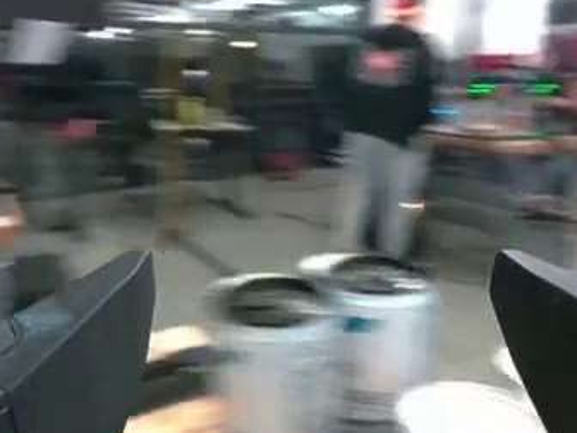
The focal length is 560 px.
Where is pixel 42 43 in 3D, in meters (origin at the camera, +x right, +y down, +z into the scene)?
(-1.676, -1.174, 3.703)

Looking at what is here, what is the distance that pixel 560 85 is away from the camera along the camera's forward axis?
10.499 feet

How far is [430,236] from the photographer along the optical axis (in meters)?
3.741

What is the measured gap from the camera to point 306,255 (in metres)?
3.706

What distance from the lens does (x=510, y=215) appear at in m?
3.352

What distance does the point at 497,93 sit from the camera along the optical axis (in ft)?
11.239

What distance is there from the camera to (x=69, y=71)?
382.8 cm

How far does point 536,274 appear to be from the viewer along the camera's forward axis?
0.302 feet

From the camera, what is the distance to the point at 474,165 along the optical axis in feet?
11.358

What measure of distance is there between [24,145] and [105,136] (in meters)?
0.543

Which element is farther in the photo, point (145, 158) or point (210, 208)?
point (210, 208)

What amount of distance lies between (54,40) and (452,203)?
287.9 centimetres

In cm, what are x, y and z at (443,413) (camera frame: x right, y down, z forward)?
(6.4, 8.0, 23.3)

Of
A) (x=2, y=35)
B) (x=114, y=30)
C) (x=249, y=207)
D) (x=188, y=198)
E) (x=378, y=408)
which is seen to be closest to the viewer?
(x=378, y=408)

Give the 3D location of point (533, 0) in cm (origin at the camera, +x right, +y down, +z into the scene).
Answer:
(183.6, -161.5, 407.6)

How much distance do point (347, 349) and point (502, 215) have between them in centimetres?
337.0

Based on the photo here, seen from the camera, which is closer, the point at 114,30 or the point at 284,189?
the point at 114,30

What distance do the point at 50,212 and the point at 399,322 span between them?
4080mm

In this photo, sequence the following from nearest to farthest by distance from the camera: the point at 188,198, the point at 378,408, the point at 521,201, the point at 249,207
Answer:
the point at 378,408 → the point at 521,201 → the point at 188,198 → the point at 249,207

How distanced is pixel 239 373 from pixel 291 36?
4677 millimetres

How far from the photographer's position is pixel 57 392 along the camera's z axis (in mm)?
70

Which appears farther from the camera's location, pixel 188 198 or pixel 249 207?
pixel 249 207

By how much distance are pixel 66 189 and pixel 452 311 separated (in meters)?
2.775
